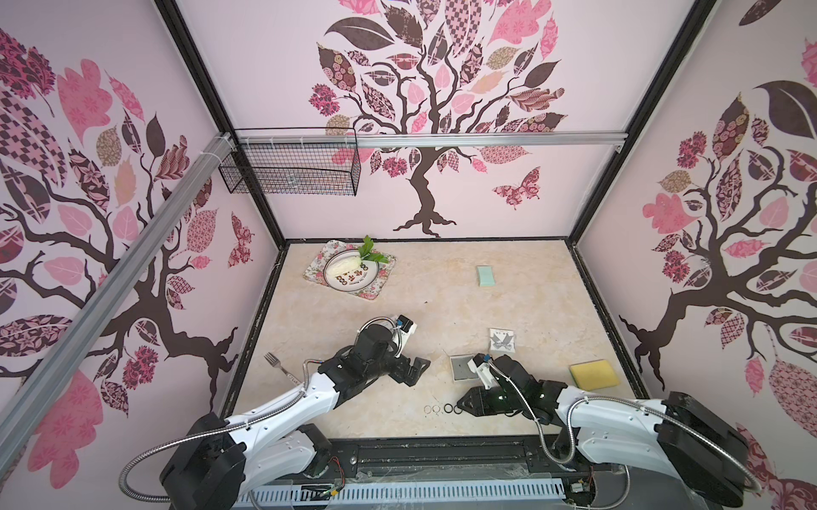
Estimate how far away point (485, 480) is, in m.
0.72
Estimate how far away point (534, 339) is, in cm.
96.3
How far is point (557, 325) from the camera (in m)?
1.00
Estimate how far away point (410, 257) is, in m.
1.17
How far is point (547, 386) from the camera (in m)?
0.67
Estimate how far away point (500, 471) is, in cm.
73.6
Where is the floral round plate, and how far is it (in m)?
(345, 270), 1.096 m
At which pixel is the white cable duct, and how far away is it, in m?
(439, 491), 0.713 m
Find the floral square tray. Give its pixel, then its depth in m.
(340, 265), 1.082 m
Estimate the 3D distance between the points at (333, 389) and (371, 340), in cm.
11.3
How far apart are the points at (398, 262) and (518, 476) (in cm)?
73.8
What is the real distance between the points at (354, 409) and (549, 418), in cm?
49.3
